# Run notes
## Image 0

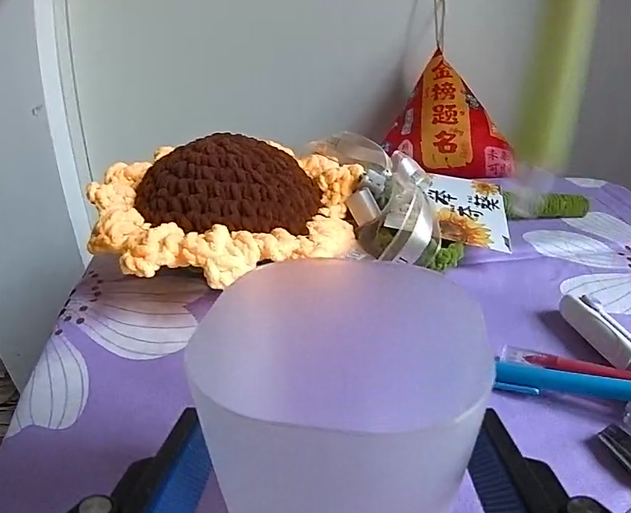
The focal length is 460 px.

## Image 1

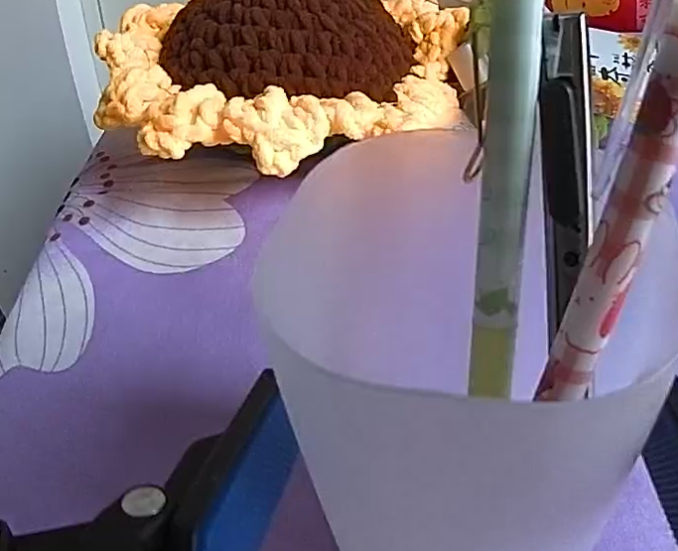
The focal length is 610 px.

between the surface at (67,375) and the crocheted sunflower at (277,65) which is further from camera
That's the crocheted sunflower at (277,65).

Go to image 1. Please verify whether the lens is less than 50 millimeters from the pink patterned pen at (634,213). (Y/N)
N

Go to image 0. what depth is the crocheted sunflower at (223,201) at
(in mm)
Its depth is about 281 millimeters.

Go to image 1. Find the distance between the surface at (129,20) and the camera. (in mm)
Approximately 331 millimeters.

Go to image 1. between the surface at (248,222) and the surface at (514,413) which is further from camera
The surface at (248,222) sits farther back.

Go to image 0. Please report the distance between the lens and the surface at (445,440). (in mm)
I'd say 77 millimeters.

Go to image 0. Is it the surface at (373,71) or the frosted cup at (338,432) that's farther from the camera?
That's the surface at (373,71).

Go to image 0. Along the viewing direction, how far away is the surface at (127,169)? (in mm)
352 millimeters.

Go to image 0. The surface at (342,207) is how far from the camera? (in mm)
It's 328 millimeters away.

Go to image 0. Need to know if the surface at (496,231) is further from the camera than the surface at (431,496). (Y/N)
Y

